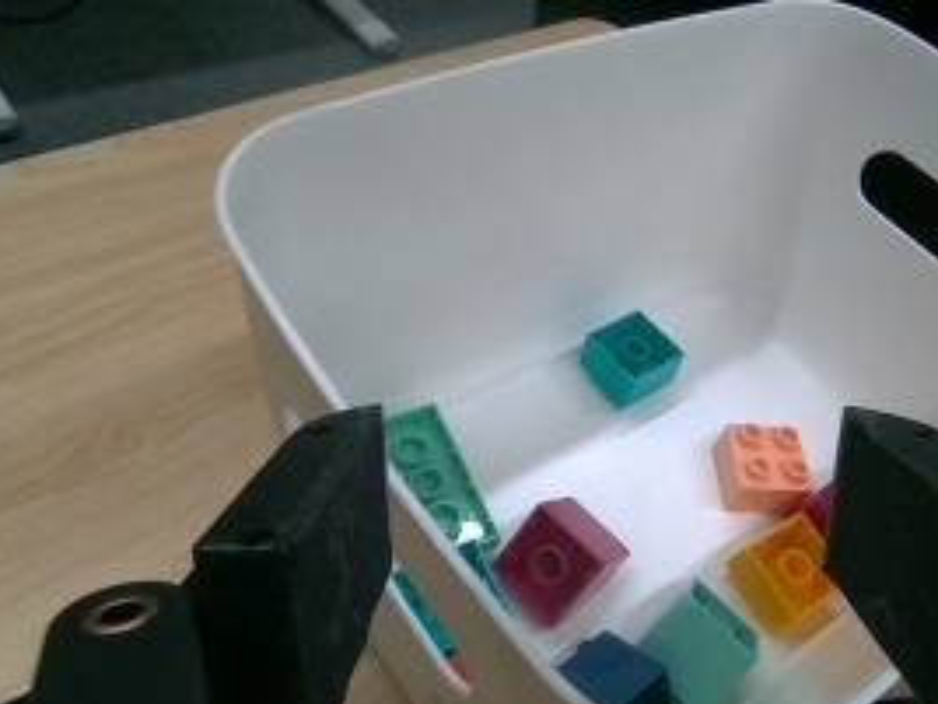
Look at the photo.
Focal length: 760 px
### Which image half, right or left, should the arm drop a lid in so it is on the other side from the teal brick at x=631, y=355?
Left.

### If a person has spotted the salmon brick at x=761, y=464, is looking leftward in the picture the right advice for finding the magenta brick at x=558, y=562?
Yes.

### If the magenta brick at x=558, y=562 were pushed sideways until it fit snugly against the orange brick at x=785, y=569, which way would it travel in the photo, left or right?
Right.

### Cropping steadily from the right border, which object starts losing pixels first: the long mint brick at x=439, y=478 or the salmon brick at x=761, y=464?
The salmon brick.

